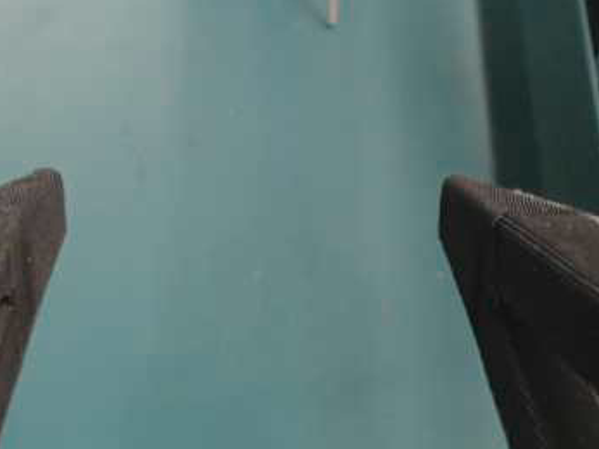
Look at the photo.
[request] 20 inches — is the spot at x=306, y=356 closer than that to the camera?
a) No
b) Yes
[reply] b
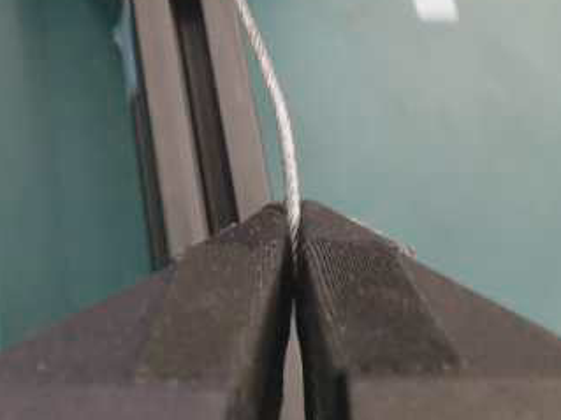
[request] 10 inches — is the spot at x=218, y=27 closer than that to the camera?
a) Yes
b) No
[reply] a
